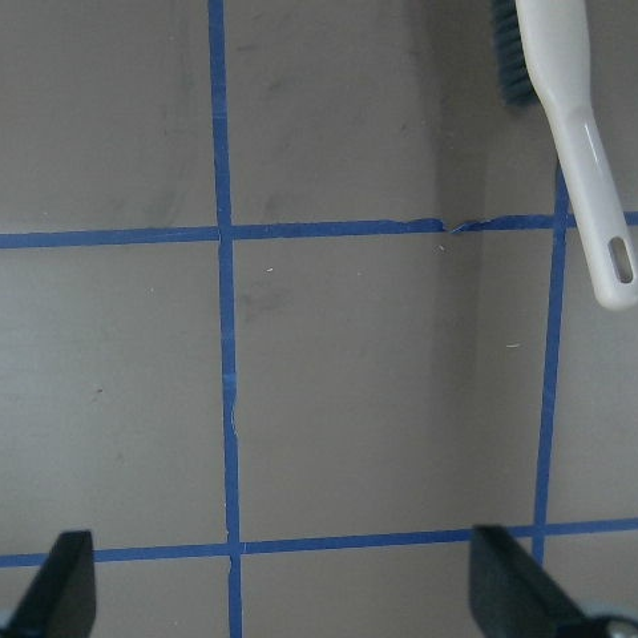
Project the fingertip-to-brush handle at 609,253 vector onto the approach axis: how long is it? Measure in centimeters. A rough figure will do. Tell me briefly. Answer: Still 20 cm.
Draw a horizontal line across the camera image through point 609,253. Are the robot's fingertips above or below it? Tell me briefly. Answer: In the camera image, the robot's fingertips are below point 609,253.
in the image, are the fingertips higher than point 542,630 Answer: Yes.
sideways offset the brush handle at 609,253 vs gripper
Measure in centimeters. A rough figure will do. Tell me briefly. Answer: 21 cm right, approximately.
